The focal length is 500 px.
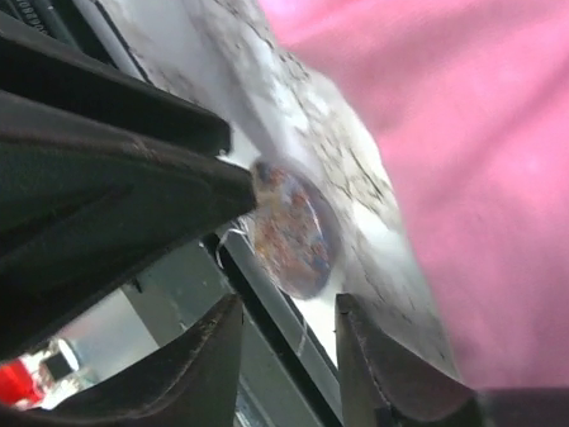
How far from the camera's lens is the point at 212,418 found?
9.6 cm

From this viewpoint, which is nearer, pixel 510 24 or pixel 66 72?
pixel 510 24

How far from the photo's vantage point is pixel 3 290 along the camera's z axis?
0.119 meters

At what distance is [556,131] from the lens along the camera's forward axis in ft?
0.253

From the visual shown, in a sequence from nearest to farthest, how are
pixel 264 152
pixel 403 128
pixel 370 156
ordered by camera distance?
1. pixel 403 128
2. pixel 370 156
3. pixel 264 152

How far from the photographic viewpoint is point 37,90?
4.99 inches

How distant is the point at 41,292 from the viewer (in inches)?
4.88

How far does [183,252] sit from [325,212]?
4.16 inches

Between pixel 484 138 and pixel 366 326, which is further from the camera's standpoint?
pixel 366 326

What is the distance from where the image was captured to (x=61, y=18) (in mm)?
210

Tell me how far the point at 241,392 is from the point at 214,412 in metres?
0.156

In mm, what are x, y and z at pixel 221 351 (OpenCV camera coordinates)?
(-14, 30, 106)

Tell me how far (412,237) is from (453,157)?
0.025m

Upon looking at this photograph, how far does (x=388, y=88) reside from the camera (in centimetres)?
8.3

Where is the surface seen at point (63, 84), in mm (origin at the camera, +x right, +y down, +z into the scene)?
(-55, -32, 128)

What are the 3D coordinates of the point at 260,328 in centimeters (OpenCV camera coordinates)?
(-1.0, 4.8, 20.6)

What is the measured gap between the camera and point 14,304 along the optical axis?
0.399 ft

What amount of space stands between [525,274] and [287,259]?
0.073 meters

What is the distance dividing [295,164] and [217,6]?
1.83 inches

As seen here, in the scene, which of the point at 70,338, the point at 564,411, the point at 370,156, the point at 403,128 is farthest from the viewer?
the point at 70,338

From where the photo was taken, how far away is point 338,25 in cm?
7.4

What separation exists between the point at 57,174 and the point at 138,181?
0.66 inches
